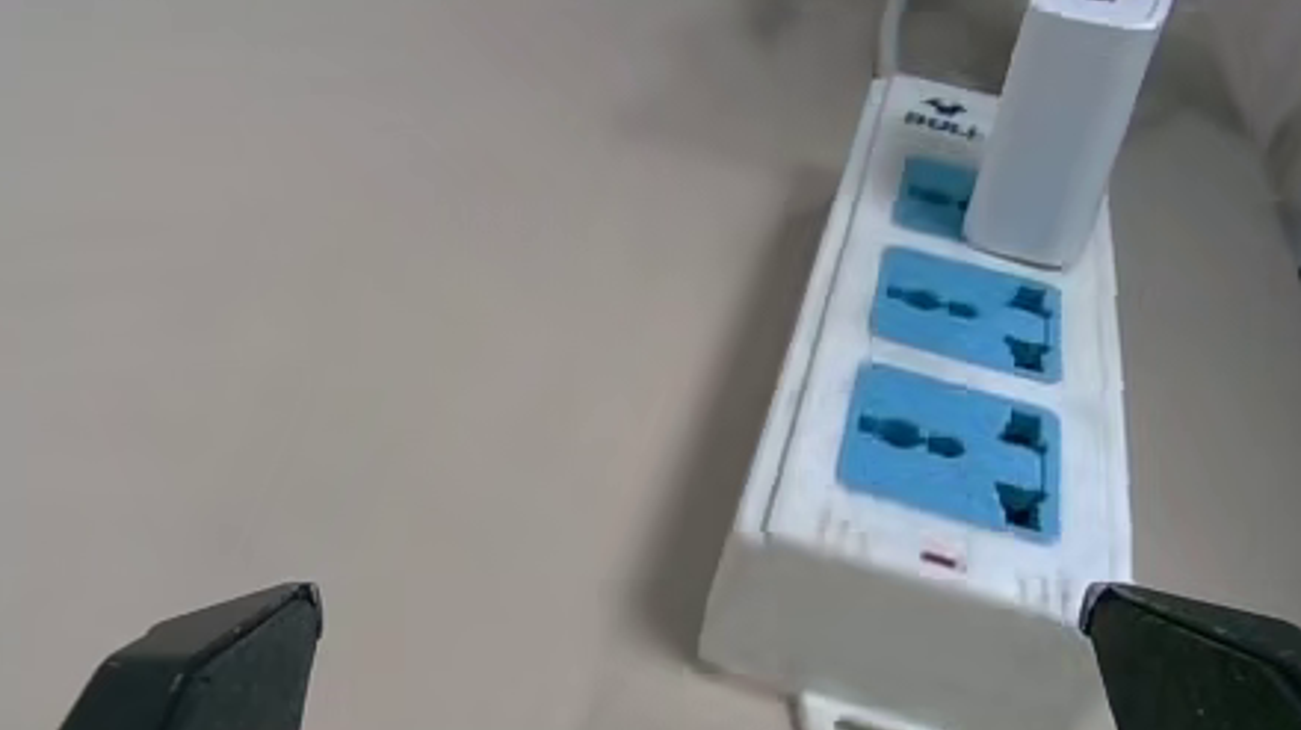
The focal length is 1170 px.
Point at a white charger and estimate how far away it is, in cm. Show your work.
Pixel: (1098, 13)
Edge pixels: (1007, 89), (1126, 126)
Apparent span = √((1126 - 1007)² + (126 - 89)²) = 125 px
True span ≈ 2.2 cm
Depth = focal length × true span / apparent span = 1170 × 2.2 / 125 = 20.6 cm
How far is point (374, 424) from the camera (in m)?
0.21
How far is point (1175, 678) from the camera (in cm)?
8.9
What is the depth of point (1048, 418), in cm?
18.8
